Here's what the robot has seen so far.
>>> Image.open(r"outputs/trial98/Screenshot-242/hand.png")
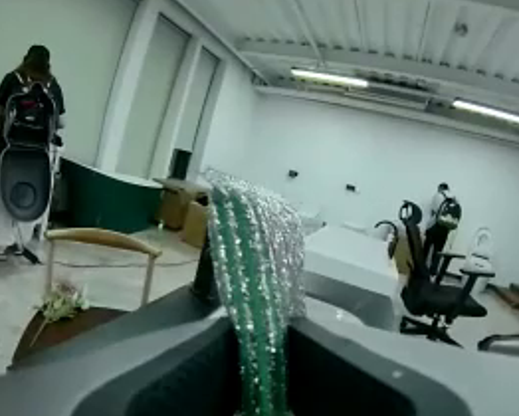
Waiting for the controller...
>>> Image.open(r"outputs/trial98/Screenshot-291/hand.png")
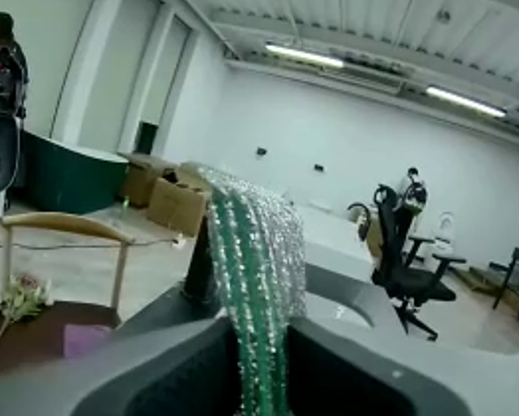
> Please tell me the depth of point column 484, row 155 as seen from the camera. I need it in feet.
Approximately 14.1 feet.
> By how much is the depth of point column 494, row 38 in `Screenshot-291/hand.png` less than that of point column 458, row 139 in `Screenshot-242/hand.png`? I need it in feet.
6.3 feet.
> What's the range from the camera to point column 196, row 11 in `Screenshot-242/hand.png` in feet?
Approximately 10.8 feet.
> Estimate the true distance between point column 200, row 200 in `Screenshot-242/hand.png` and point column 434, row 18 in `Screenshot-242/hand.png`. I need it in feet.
Approximately 10.7 feet.
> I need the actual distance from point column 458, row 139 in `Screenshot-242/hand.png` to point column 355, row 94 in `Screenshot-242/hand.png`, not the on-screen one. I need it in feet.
Approximately 6.2 feet.
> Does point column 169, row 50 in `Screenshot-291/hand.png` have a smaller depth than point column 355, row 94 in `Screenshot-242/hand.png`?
Yep.
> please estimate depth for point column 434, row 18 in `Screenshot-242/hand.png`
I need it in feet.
Approximately 7.9 feet.
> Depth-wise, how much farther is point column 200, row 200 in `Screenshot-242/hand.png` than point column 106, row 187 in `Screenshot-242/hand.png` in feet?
Approximately 3.3 feet.
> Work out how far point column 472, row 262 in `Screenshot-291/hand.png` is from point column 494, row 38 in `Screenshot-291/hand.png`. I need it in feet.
Approximately 12.1 feet.
